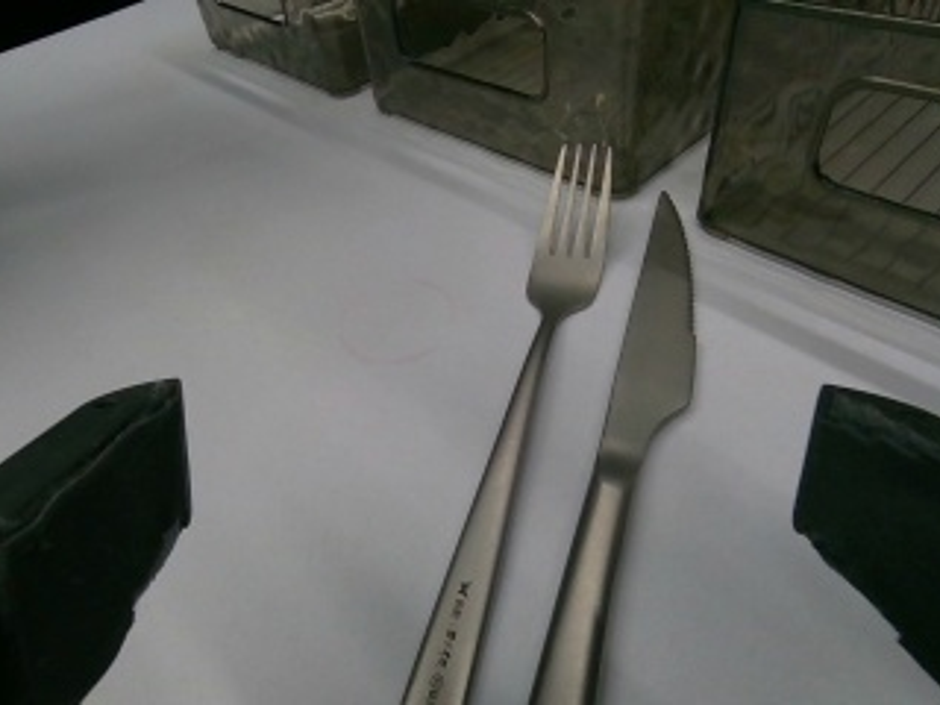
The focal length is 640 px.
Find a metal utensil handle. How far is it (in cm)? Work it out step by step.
Location: (571, 668)
Opposite edges: (561, 581), (610, 591)
Apparent size = √((610 − 561)² + (591 − 581)²) = 50 px
Physical size ≈ 1.1 cm
Distance = focal length × physical size ÷ apparent size = 640 × 1.1 ÷ 50 = 14.1 cm
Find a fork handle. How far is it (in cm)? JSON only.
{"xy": [445, 668], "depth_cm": 13.6}
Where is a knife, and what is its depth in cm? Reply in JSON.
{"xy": [653, 389], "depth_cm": 17.6}
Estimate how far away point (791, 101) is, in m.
0.177
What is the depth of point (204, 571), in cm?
16.2
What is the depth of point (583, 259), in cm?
21.6
